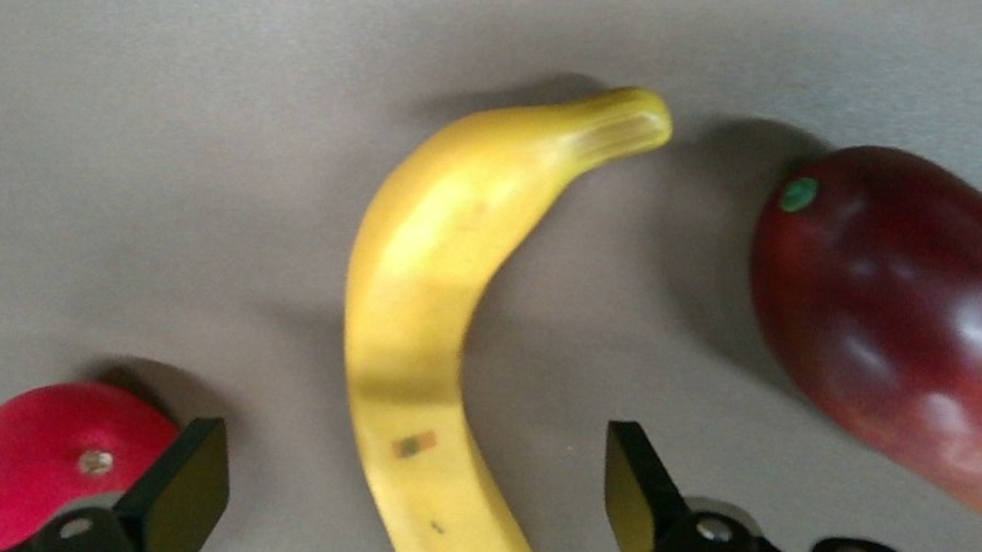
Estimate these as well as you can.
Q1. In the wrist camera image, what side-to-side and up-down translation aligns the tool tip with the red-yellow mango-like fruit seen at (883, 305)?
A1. right by 10.3 cm / up by 4.4 cm

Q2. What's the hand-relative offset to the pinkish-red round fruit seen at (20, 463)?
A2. left by 10.4 cm / down by 0.4 cm / forward by 0.3 cm

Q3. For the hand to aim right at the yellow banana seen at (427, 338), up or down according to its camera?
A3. up

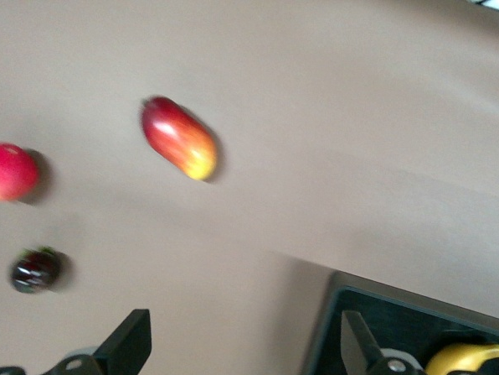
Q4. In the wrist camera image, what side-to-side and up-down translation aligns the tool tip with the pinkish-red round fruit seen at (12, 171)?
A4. left by 32.5 cm / up by 8.3 cm

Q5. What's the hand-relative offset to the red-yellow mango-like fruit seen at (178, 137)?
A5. left by 9.8 cm / up by 12.4 cm / forward by 24.5 cm

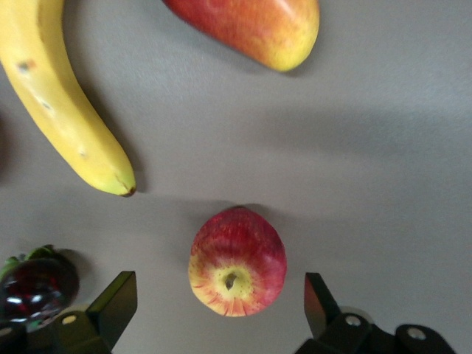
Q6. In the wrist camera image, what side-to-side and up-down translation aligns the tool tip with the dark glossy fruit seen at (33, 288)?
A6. left by 15.3 cm / down by 2.9 cm

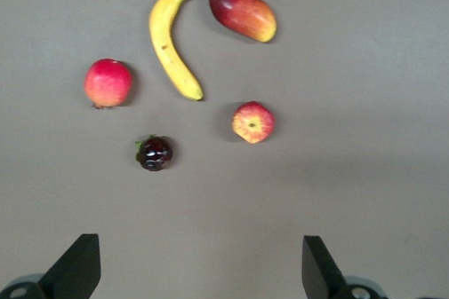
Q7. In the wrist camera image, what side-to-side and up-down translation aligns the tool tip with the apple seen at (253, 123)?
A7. right by 6.0 cm / up by 2.7 cm

